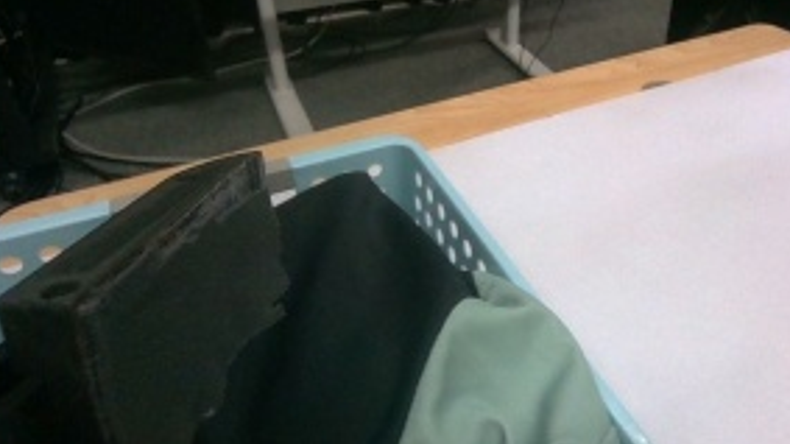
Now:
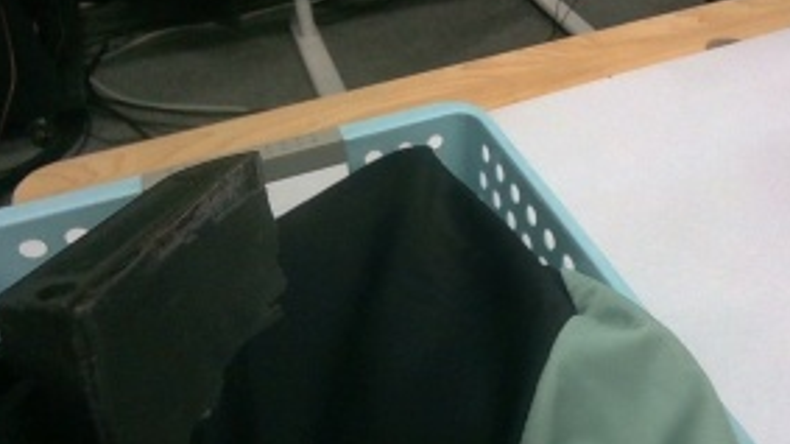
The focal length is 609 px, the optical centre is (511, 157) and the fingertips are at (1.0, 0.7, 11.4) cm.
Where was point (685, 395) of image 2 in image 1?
[559, 360]
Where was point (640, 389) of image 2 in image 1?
[522, 356]
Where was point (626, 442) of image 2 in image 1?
[506, 397]
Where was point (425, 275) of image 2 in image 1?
[352, 274]
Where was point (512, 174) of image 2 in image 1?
[438, 196]
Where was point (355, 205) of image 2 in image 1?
[296, 222]
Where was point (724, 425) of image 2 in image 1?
[589, 383]
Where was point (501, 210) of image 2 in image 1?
[431, 229]
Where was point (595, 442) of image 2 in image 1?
[479, 396]
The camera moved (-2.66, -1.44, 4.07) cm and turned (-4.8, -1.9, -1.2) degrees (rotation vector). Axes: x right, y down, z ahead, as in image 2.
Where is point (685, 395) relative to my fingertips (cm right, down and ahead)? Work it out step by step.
Match in image 1: (559, 360)
Lens distortion: small
Without the rotation = (559, 360) rotated by (4.8, 1.9, 1.2) degrees = (574, 306)
Disparity in x = 574 - 685 = -111 px
Pixels from centre = 574 - 511 = 63 px
Depth = (focal length * move right - pixels from centre * move ahead) / disparity = (609 * (-2.66) - 63 * 4.07) / (-111) = (-1619.94 - 256.41) / (-111) = -1876.35 / (-111) = 16.9 cm
Right of the camera = (x - centre x) * depth / focal length = (685 - 511) * 16.9 / 609 = 4.8 cm
Down from the camera = (y - centre y) * depth / focal length = (395 - 157) * 16.9 / 609 = 6.6 cm
Offset = (right, down, depth) - fingertips = (4.8, 6.6, 16.9) - (1.0, 0.7, 11.4) = (3.8, 5.9, 5.5) cm
If I closed now, would that point be between the fingertips? no
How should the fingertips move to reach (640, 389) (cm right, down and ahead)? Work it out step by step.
Match in image 1: (522, 356)
Lens distortion: small
Without the rotation = (522, 356) rotated by (4.8, 1.9, 1.2) degrees = (538, 301)
Disparity in x = 538 - 640 = -102 px
Pixels from centre = 538 - 511 = 27 px
Depth = (focal length * move right - pixels from centre * move ahead) / disparity = (609 * (-2.66) - 27 * 4.07) / (-102) = (-1619.94 - 109.89) / (-102) = -1729.83 / (-102) = 17.0 cm
Right of the camera = (x - centre x) * depth / focal length = (640 - 511) * 17.0 / 609 = 3.6 cm
Down from the camera = (y - centre y) * depth / focal length = (389 - 157) * 17.0 / 609 = 6.5 cm
Offset = (right, down, depth) - fingertips = (3.6, 6.5, 17.0) - (1.0, 0.7, 11.4) = (2.6, 5.8, 5.6) cm
If I closed now, would that point be between the fingertips? no
